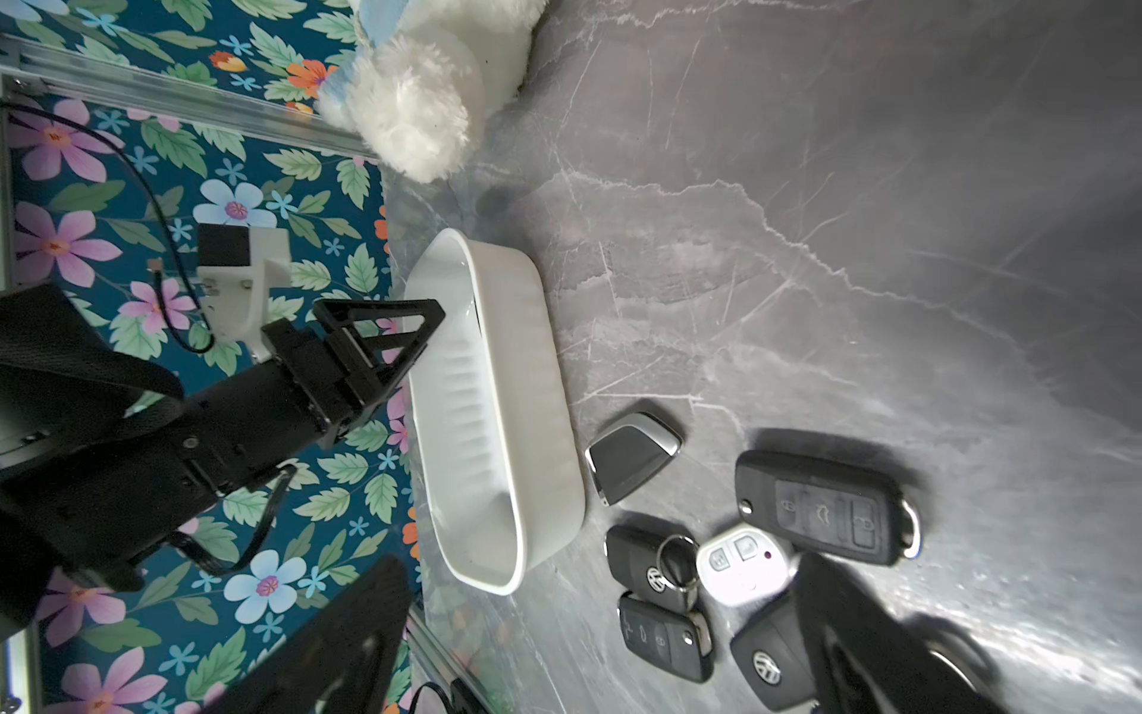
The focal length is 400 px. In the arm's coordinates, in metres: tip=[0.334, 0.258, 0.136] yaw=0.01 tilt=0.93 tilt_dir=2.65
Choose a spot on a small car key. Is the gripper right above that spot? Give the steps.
Small car key: pixel (838, 509)
Where the gripper would land: (793, 467)
Offset right in the picture ≈ 0.017 m
Offset up in the picture ≈ -0.011 m
Picture right, in the arm's axes = (cos(yaw), sin(yaw)) = (cos(0.01), sin(0.01)) = (1.000, 0.010)
Picture up, in the arm's axes = (-sin(yaw), cos(yaw)) = (-0.010, 1.000)
Move = offset right × picture right + offset up × picture up = 0.017 × (1.000, 0.010) + (-0.011) × (-0.010, 1.000) = (0.017, -0.011) m
Goal = tip + move = (0.334, 0.258) + (0.017, -0.011) = (0.351, 0.247) m
Length of the move = √(0.017² + (-0.011)²) = 0.02025 m
Lined up (within 0.02 m)? 0.02025 ≥ 0.02, so no
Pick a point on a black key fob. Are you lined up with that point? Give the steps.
Black key fob: pixel (668, 638)
Where the gripper would land: (793, 467)
Offset right in the picture ≈ -0.064 m
Offset up in the picture ≈ -0.109 m
Picture right, in the arm's axes = (cos(yaw), sin(yaw)) = (cos(0.01), sin(0.01)) = (1.000, 0.010)
Picture up, in the arm's axes = (-sin(yaw), cos(yaw)) = (-0.010, 1.000)
Move = offset right × picture right + offset up × picture up = -0.064 × (1.000, 0.010) + (-0.109) × (-0.010, 1.000) = (-0.063, -0.110) m
Goal = tip + move = (0.334, 0.258) + (-0.063, -0.110) = (0.271, 0.148) m
Length of the move = √((-0.063)² + (-0.110)²) = 0.127 m
Lined up (within 0.02 m)? 0.127 ≥ 0.02, so no
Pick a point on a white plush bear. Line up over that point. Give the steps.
White plush bear: pixel (438, 68)
Where the gripper would land: (793, 467)
Offset right in the picture ≈ -0.145 m
Offset up in the picture ≈ 0.177 m
Picture right, in the arm's axes = (cos(yaw), sin(yaw)) = (cos(0.01), sin(0.01)) = (1.000, 0.010)
Picture up, in the arm's axes = (-sin(yaw), cos(yaw)) = (-0.010, 1.000)
Move = offset right × picture right + offset up × picture up = -0.145 × (1.000, 0.010) + 0.177 × (-0.010, 1.000) = (-0.147, 0.176) m
Goal = tip + move = (0.334, 0.258) + (-0.147, 0.176) = (0.187, 0.434) m
Length of the move = √((-0.147)² + 0.176²) = 0.229 m
Lined up before the move (within 0.02 m)? 0.229 ≥ 0.02, so no
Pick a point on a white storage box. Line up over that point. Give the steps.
White storage box: pixel (525, 474)
Where the gripper would land: (793, 467)
Offset right in the picture ≈ -0.141 m
Offset up in the picture ≈ -0.034 m
Picture right, in the arm's axes = (cos(yaw), sin(yaw)) = (cos(0.01), sin(0.01)) = (1.000, 0.010)
Picture up, in the arm's axes = (-sin(yaw), cos(yaw)) = (-0.010, 1.000)
Move = offset right × picture right + offset up × picture up = -0.141 × (1.000, 0.010) + (-0.034) × (-0.010, 1.000) = (-0.141, -0.035) m
Goal = tip + move = (0.334, 0.258) + (-0.141, -0.035) = (0.193, 0.223) m
Length of the move = √((-0.141)² + (-0.035)²) = 0.145 m
Lined up before the move (within 0.02 m)? 0.145 ≥ 0.02, so no
